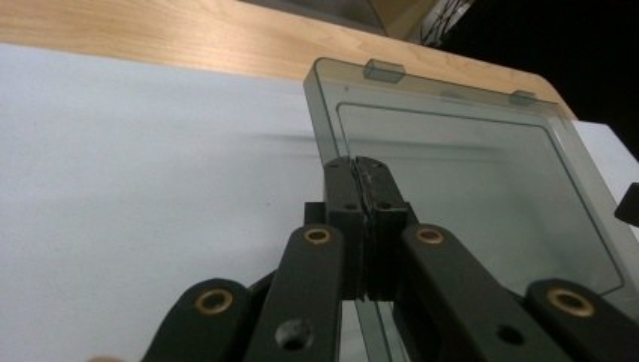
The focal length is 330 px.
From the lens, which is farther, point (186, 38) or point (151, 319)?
point (186, 38)

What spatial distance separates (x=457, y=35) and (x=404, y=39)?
1.604 feet

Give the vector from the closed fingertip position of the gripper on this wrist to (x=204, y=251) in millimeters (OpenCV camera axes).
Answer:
(-53, 25, 12)

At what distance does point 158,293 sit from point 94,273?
0.021 metres

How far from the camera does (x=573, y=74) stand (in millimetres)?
910

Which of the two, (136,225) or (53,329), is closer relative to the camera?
(53,329)

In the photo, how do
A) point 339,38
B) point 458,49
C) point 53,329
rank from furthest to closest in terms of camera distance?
point 458,49 > point 339,38 > point 53,329

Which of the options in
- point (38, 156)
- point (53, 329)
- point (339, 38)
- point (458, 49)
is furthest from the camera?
point (458, 49)

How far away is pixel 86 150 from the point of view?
0.123m

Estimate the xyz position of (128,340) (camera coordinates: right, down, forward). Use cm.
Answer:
(-5.9, 4.9, 10.0)

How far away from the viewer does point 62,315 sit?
0.316 ft

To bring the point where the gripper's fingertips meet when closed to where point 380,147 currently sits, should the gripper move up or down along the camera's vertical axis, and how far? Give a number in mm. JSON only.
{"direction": "up", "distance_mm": 21}

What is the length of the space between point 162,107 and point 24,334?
0.312 ft

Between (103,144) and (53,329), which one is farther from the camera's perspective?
(103,144)

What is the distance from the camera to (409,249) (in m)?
0.072

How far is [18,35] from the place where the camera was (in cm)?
15.7

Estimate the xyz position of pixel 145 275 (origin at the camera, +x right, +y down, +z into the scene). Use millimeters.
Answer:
(-59, 32, 111)

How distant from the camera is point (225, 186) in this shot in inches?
5.55

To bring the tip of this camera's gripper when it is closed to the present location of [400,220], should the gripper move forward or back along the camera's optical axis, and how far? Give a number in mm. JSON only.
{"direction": "back", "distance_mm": 29}

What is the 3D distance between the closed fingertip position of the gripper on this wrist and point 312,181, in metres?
0.053

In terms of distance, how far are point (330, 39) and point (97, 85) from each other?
0.189m

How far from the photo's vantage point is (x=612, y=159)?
35.6cm

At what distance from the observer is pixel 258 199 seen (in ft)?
0.474

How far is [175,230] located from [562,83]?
45.16 inches

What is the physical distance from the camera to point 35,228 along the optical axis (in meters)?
0.104

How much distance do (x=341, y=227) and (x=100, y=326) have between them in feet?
0.266

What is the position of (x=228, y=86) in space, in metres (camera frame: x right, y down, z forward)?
(-0.048, -0.049, 0.170)
